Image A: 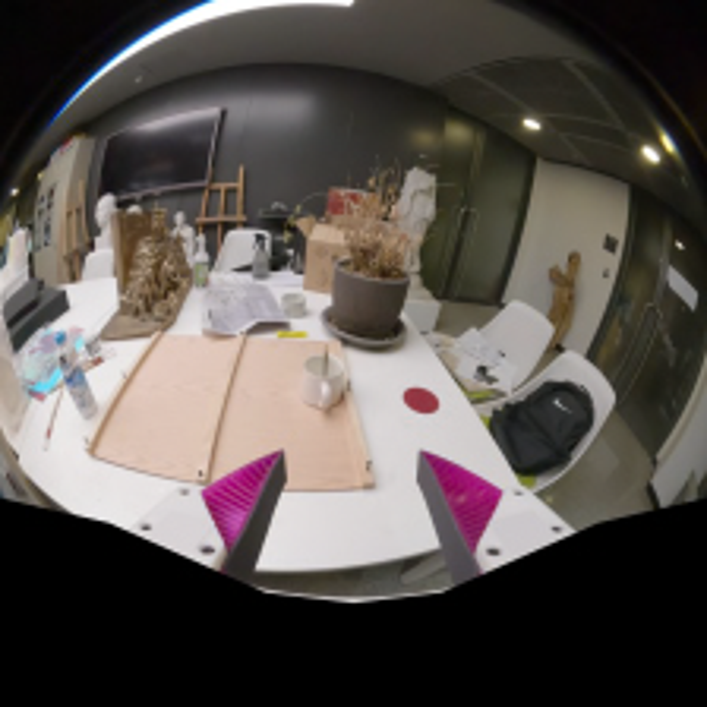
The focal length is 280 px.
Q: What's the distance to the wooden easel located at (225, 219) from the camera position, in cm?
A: 216.7
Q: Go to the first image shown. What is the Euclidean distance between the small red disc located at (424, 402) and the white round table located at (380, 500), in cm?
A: 28.7
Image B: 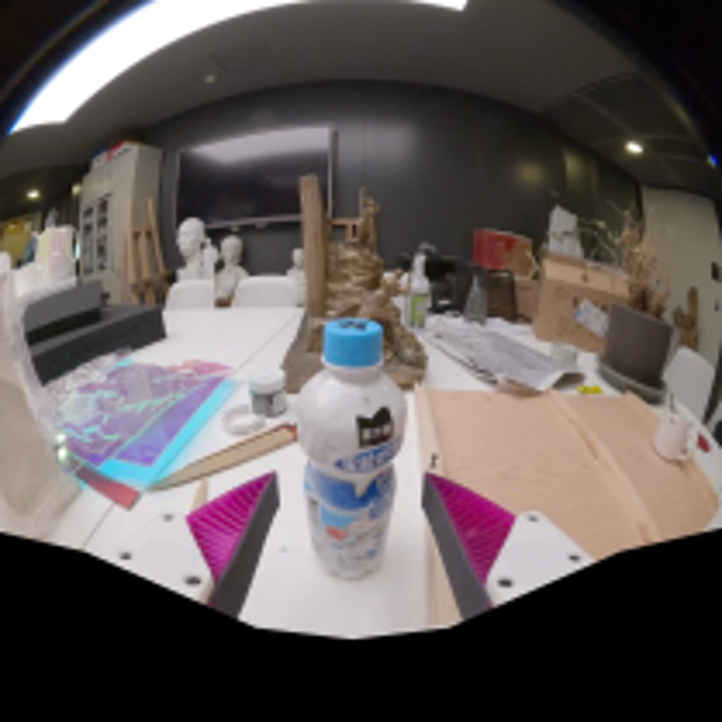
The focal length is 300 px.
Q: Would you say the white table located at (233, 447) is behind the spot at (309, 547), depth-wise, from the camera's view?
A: Yep
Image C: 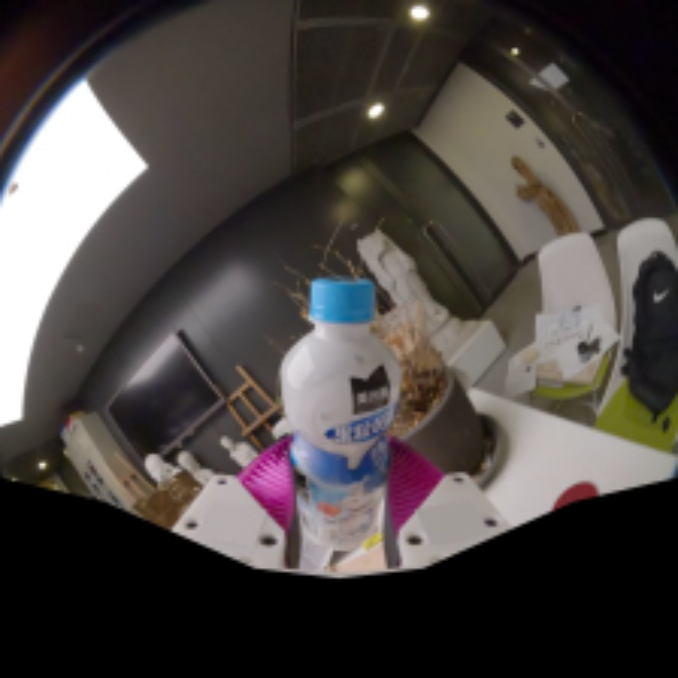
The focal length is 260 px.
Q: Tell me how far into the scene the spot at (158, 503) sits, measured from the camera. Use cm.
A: 59.7
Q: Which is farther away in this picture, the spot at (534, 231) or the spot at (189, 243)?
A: spot at (534, 231)
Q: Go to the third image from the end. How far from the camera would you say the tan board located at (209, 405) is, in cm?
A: 50.5
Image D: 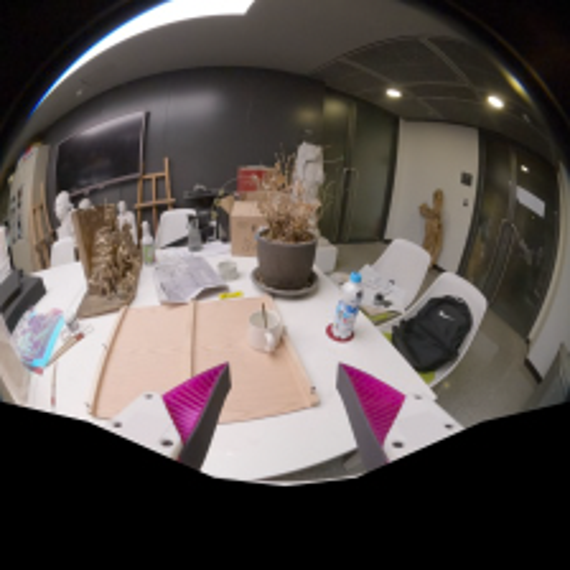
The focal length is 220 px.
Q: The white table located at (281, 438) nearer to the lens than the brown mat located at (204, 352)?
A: Yep
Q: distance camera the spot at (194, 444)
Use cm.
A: 7.0
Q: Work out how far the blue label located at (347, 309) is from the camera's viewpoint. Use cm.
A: 58.0
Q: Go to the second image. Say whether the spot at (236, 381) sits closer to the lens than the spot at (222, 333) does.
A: Yep
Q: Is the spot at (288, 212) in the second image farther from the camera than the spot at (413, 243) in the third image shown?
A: Nope
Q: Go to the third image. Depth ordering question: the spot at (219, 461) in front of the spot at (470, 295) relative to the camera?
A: Yep
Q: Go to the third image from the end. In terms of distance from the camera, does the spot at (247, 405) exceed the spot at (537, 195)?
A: Nope
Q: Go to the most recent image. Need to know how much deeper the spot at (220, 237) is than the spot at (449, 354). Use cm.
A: 116.0
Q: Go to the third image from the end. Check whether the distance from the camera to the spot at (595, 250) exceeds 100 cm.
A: Yep
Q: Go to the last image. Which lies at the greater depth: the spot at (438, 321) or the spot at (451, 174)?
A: spot at (451, 174)
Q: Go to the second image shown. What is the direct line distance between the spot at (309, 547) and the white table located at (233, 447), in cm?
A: 17.4
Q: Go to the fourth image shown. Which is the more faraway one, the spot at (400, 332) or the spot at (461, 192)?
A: spot at (461, 192)
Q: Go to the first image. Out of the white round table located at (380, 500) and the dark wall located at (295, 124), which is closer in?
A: white round table
